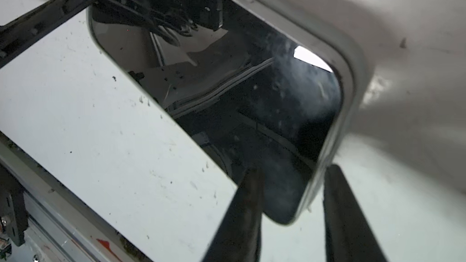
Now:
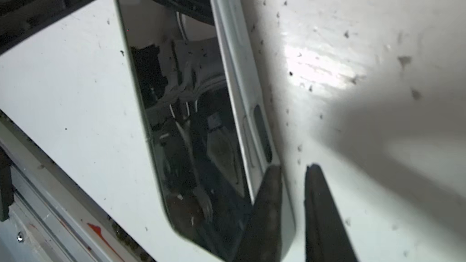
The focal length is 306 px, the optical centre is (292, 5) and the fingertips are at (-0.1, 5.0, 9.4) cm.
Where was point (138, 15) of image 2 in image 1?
[123, 47]
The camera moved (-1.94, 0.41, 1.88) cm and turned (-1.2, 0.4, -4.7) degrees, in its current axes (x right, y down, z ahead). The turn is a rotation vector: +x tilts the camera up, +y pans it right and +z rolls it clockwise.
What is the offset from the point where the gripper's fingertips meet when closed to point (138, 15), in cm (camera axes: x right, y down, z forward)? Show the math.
Match in image 1: (123, 47)
Lens distortion: small
With the camera's turn undone = (123, 47) rotated by (1.2, -0.4, 4.7) degrees = (118, 27)
Disparity in x = 118 - 138 = -20 px
Pixels from centre = 118 - 292 = -174 px
Depth = (focal length * move right - pixels from centre * move ahead) / disparity = (306 * (-1.94) - (-174) * 1.88) / (-20) = (-593.64 - (-327.12)) / (-20) = -266.52 / (-20) = 13.3 cm
Right of the camera = (x - centre x) * depth / focal length = (138 - 292) * 13.3 / 306 = -6.7 cm
Down from the camera = (y - centre y) * depth / focal length = (15 - 5) * 13.3 / 306 = 0.4 cm
From the fingertips = (right, down, depth) - fingertips = (-6.7, 0.4, 13.3) - (-0.1, 5.0, 9.4) = (-6.6, -4.6, 3.9) cm
Between the fingers? no
